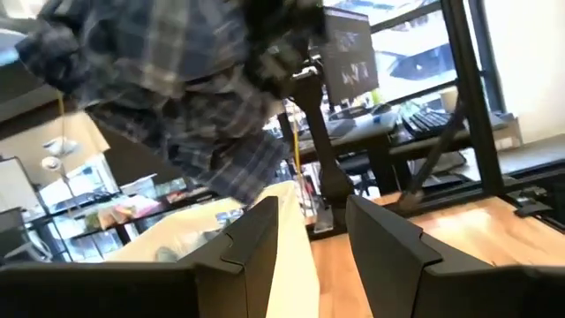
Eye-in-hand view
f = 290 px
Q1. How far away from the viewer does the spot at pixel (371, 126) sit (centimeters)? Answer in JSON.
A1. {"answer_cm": 125.8}

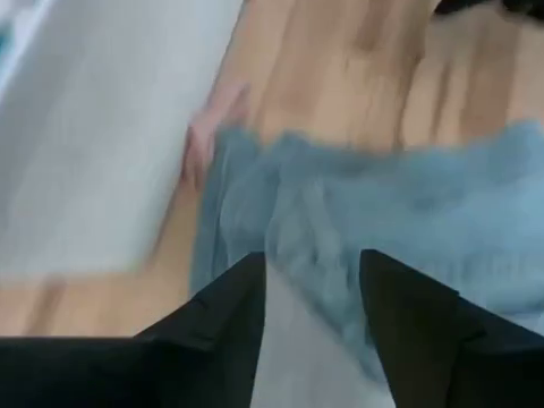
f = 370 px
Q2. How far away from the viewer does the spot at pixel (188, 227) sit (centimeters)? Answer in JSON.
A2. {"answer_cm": 32.6}

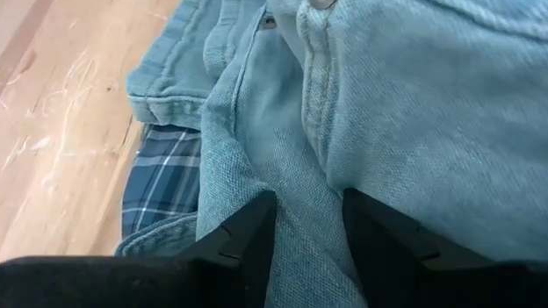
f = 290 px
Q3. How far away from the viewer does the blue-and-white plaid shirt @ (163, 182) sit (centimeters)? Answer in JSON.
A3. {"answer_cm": 14.8}

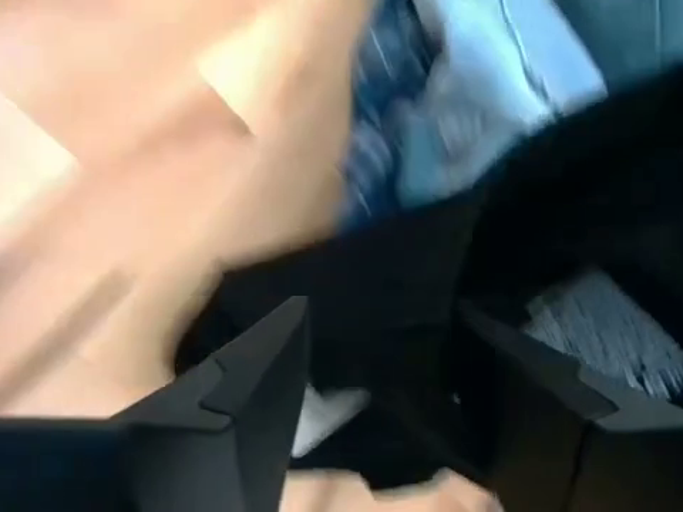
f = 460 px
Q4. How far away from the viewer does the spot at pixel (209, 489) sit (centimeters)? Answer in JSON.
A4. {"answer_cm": 5.0}

